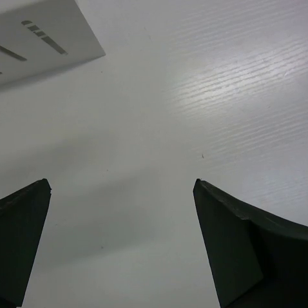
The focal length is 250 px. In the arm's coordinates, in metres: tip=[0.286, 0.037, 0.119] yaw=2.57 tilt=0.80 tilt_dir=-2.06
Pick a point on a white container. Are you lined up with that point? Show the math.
White container: pixel (7, 51)
Where the gripper would land if it went straight down: (134, 164)
Error right in the image ≈ -0.085 m
Error up in the image ≈ 0.091 m
Image right, in the arm's axes = (cos(yaw), sin(yaw)) = (cos(2.57), sin(2.57)) = (-0.841, 0.541)
Image up, in the arm's axes = (-sin(yaw), cos(yaw)) = (-0.541, -0.841)
Move = error right · image right + error up · image up = -0.085 · (-0.841, 0.541) + 0.091 · (-0.541, -0.841) = (0.022, -0.123) m
Target = tip + move = (0.286, 0.037) + (0.022, -0.123) = (0.308, -0.086) m
Distance to move = √(0.022² + (-0.123)²) = 0.125 m
Lined up (within 0.02 m)? 0.125 ≥ 0.02, so no
